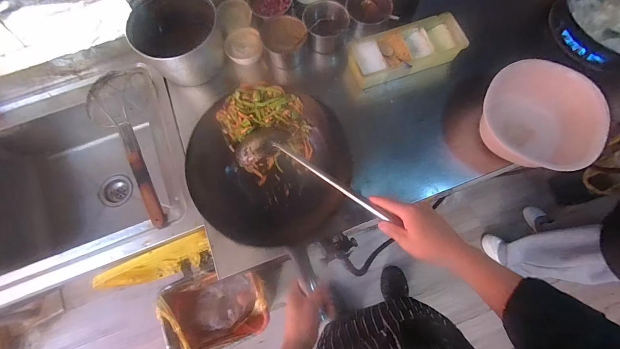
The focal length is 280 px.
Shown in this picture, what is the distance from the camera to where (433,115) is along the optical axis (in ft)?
2.460

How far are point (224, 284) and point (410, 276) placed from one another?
90.2cm

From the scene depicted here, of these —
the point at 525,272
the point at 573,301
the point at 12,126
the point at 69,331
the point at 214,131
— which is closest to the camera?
the point at 573,301

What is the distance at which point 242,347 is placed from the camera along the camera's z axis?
1376 mm

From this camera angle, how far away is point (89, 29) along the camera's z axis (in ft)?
2.454

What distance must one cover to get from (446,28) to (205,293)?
3.967 ft

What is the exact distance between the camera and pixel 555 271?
3.606ft

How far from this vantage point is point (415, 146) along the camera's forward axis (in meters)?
0.738

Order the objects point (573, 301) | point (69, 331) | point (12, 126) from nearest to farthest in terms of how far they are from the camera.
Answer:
point (573, 301) → point (12, 126) → point (69, 331)

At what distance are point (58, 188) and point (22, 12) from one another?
62.9cm

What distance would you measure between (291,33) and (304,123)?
12.58 inches

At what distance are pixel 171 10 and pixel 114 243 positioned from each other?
2.129ft

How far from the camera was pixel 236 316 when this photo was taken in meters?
1.085

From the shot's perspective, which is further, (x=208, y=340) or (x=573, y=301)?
(x=208, y=340)

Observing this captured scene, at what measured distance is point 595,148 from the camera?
2.136ft

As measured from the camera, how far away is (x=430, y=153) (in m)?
0.728

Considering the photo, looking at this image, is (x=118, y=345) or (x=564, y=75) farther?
(x=118, y=345)

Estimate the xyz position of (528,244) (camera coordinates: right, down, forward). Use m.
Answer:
(0.928, 0.297, 1.193)

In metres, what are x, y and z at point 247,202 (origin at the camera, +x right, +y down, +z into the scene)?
(-0.154, 0.070, 0.693)

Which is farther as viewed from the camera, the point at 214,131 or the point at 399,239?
the point at 214,131

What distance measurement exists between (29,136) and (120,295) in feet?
2.735

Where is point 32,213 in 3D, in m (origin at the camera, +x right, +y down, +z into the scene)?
(-0.972, 0.137, 0.985)

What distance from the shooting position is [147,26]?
74.8 cm
